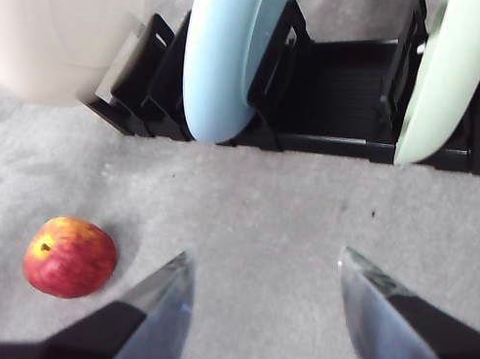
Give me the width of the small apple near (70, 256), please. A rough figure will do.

79 mm

